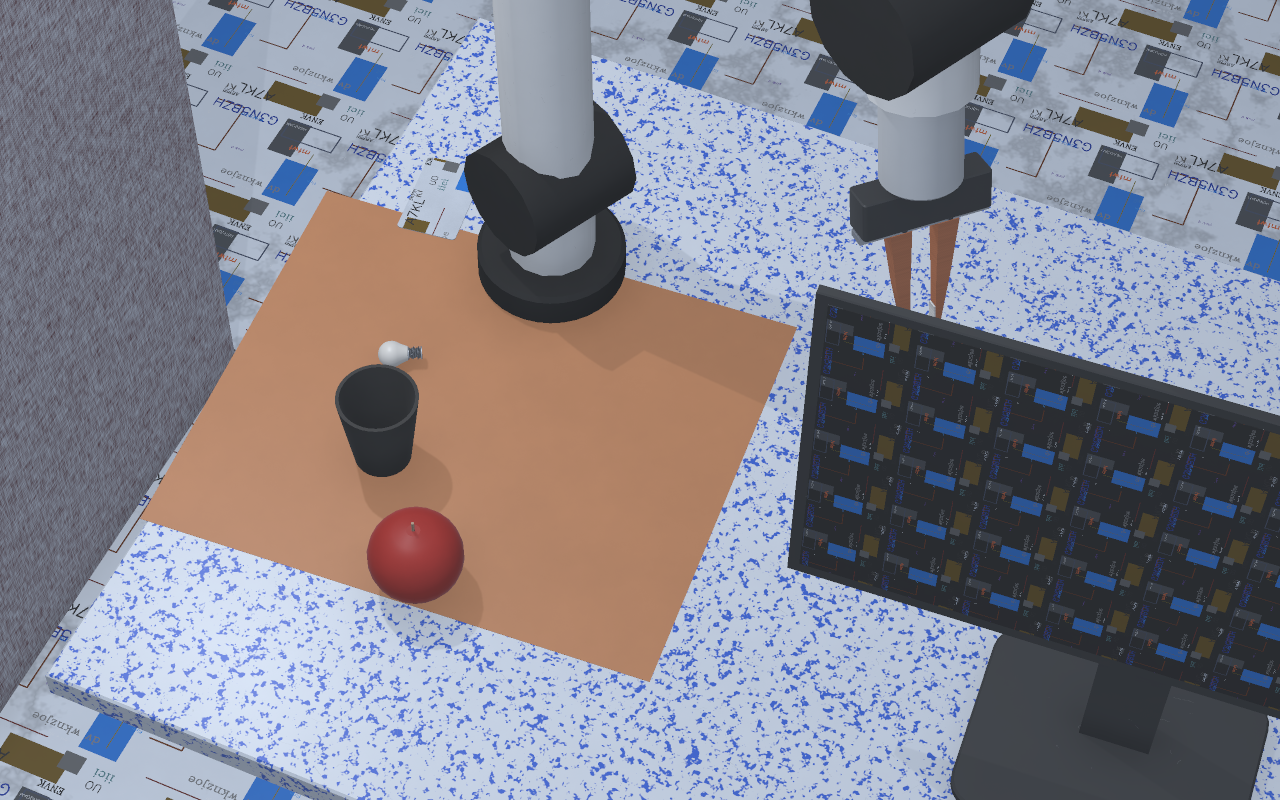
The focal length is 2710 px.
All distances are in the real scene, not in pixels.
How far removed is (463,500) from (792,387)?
0.978 feet

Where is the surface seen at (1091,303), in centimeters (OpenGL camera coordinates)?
(39.2, 8.4, -235.5)

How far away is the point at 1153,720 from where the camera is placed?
6.698ft

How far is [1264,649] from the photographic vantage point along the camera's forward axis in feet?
6.245

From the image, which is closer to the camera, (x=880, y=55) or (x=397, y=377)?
(x=880, y=55)

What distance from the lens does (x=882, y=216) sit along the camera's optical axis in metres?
1.818

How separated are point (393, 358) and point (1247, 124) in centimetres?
157.3

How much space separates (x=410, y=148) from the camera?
2450mm

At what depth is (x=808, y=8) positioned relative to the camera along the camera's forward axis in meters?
3.583

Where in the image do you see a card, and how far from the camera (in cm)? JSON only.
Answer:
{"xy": [438, 200], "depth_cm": 241.3}

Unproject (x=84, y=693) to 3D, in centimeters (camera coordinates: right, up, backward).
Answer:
(-43.4, -22.9, -211.7)

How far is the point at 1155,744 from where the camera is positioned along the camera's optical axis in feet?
6.844

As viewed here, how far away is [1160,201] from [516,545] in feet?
4.783

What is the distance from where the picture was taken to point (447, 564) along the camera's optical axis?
2.123 metres

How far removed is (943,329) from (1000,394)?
0.066m

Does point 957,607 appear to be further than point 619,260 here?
No

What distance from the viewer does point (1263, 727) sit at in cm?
209.6

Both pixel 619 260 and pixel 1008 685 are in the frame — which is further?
pixel 619 260
